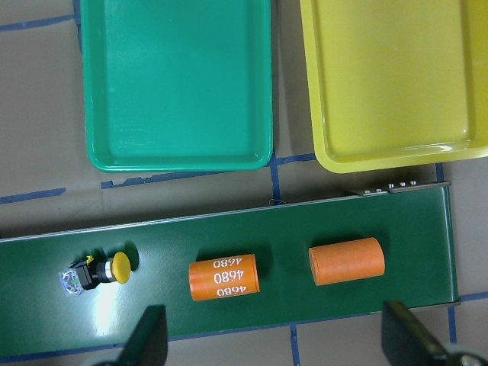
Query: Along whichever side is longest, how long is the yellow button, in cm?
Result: About 3.8 cm
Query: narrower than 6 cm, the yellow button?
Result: Yes
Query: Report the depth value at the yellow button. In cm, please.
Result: About 44.1 cm
